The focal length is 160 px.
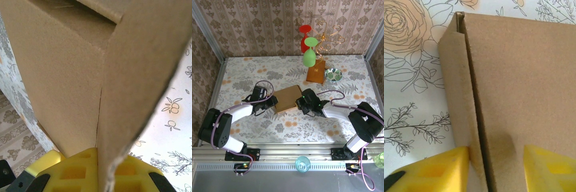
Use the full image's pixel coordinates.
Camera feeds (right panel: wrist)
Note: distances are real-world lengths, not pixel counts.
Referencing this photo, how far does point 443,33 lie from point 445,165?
0.088 metres

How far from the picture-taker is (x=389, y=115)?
0.332 ft

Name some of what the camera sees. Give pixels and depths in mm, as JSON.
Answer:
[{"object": "lid", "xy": [540, 79], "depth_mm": 108}]

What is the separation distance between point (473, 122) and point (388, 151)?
0.199 ft

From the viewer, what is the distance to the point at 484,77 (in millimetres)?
87

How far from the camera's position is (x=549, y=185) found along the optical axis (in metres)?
0.052

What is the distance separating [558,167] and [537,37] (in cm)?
8.6

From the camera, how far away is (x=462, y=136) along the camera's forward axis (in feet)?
0.329

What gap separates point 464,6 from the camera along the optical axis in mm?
121

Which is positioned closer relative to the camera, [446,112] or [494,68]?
[494,68]

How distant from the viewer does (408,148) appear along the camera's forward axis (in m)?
0.108

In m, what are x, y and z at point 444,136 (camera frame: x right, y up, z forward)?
(-0.027, -0.031, 0.120)

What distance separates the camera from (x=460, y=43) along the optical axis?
0.082 metres

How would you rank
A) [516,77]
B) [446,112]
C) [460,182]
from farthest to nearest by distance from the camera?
[446,112]
[516,77]
[460,182]

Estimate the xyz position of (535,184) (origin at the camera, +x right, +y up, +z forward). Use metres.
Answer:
(0.025, -0.040, 0.067)

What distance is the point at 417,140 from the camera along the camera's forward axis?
110 mm

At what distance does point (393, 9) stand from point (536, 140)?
0.123m

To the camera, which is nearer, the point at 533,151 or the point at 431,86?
the point at 533,151
